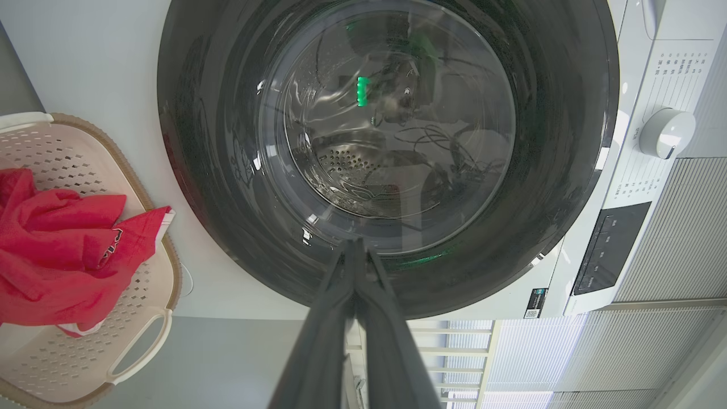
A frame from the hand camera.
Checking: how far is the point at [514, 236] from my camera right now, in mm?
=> 315 millimetres.
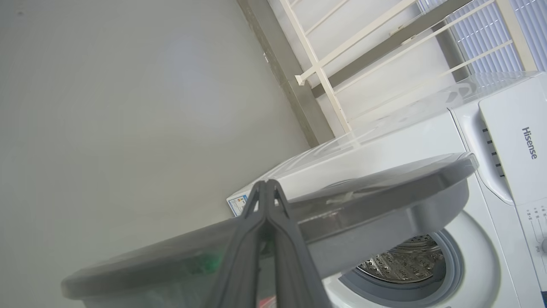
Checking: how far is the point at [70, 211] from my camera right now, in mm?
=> 429 millimetres.
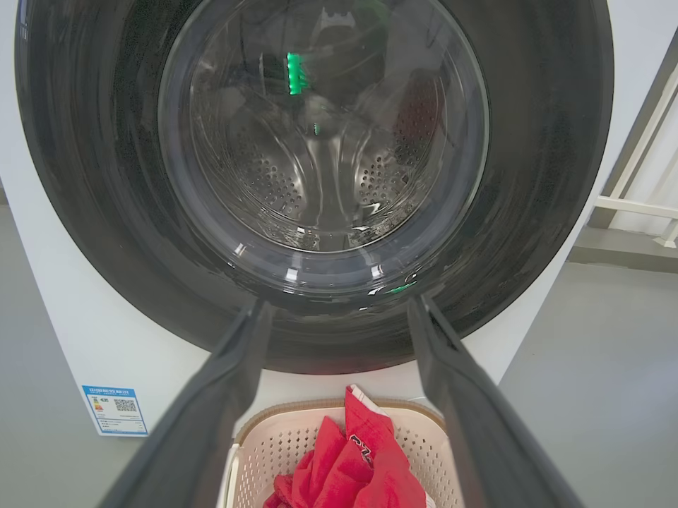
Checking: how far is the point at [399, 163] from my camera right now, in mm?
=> 325 millimetres.
